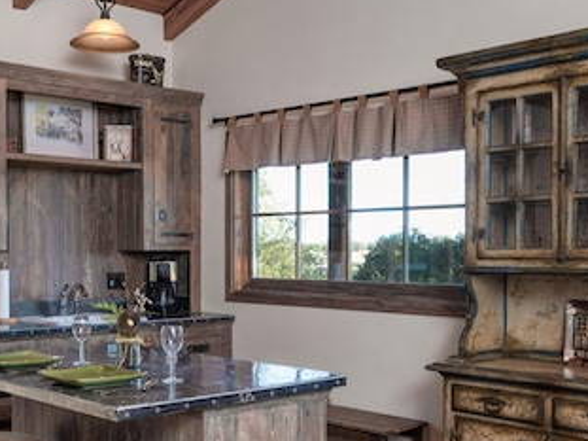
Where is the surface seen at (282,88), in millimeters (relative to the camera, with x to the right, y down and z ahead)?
(-77, -803, 5259)

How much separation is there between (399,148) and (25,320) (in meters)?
2.29

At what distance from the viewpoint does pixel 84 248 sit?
17.6ft

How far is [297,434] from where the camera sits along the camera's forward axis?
2.76 metres

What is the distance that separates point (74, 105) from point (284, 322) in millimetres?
1894

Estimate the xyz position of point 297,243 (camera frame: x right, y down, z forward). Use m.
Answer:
(0.02, 0.14, 5.28)

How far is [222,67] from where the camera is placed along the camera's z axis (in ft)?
18.5

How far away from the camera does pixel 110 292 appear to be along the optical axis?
5.49 meters

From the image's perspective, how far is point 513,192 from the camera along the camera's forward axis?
3838mm

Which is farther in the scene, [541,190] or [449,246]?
[449,246]

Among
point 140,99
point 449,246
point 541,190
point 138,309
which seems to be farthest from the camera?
point 140,99

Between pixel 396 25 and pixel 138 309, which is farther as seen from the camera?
pixel 396 25

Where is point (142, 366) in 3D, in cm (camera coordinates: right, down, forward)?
(-53, 51, 291)

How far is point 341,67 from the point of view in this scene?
4953mm

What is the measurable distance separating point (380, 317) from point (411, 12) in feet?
5.32

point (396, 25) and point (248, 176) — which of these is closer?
point (396, 25)

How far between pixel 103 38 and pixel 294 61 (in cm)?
128

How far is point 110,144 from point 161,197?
482 millimetres

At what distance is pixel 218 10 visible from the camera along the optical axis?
5.66 meters

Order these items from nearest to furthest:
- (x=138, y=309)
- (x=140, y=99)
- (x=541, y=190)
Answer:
(x=138, y=309)
(x=541, y=190)
(x=140, y=99)

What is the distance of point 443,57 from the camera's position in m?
4.29

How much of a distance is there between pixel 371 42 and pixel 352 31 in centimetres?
16

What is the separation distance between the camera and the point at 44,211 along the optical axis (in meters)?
5.16
